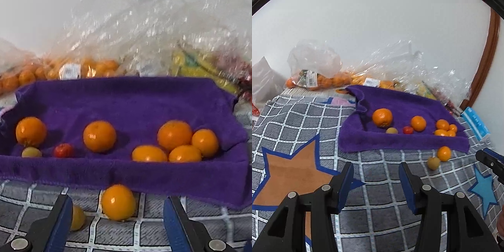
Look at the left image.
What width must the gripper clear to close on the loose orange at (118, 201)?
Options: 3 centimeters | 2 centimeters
3 centimeters

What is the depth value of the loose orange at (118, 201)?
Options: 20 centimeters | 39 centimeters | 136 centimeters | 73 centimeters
20 centimeters

